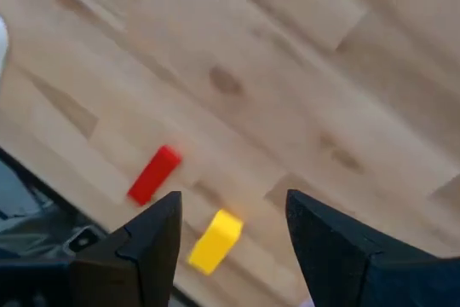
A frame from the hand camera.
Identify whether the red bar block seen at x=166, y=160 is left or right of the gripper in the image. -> left
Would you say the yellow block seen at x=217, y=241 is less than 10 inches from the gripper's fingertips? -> yes
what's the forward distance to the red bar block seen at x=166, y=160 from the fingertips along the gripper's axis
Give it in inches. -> 6
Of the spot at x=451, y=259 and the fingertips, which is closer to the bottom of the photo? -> the spot at x=451, y=259
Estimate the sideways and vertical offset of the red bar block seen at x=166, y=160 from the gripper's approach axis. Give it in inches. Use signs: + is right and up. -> (-2, -2)
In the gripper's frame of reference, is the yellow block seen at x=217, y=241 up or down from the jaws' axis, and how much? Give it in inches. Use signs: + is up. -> -5
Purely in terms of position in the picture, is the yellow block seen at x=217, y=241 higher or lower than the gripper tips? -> lower
